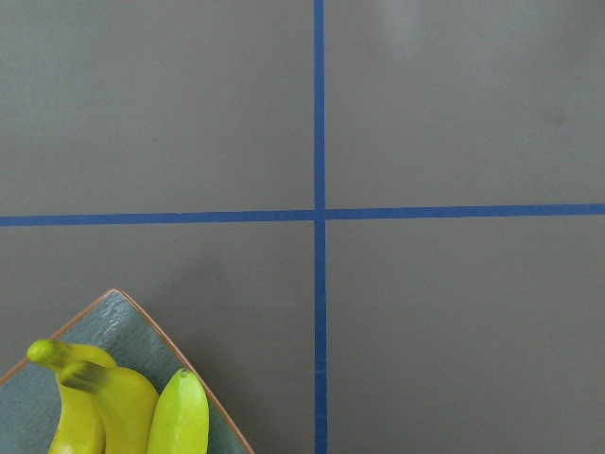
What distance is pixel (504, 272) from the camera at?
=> 0.379 m
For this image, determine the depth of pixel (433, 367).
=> 0.364 m
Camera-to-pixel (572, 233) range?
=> 0.383 m
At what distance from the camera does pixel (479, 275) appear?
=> 0.380 m
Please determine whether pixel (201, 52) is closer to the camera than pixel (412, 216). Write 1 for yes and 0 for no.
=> 0
